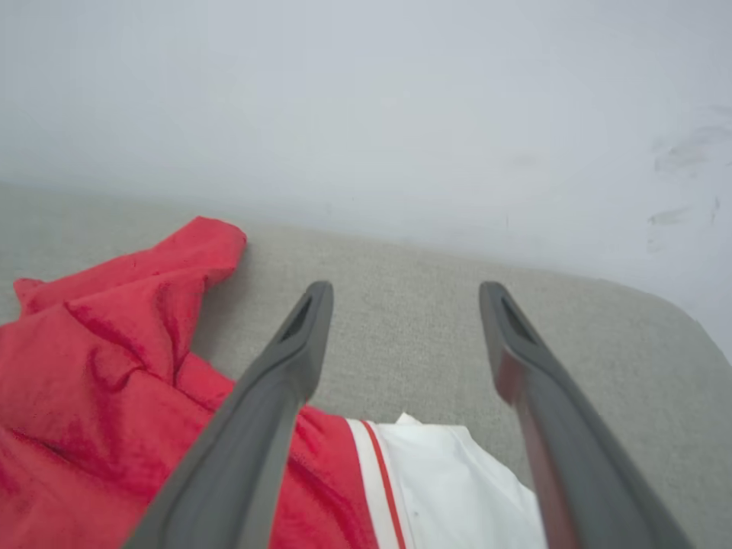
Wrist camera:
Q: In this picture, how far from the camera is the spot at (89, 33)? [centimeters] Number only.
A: 52.2
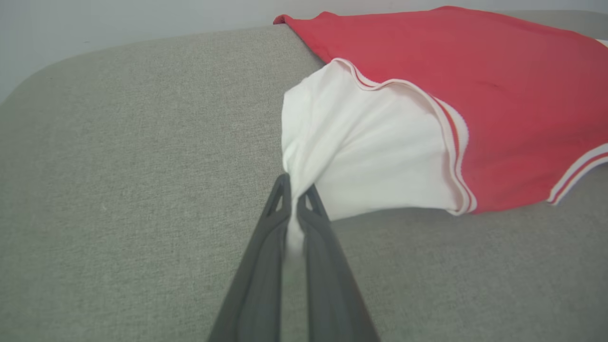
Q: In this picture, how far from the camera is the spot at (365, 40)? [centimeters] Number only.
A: 29.7
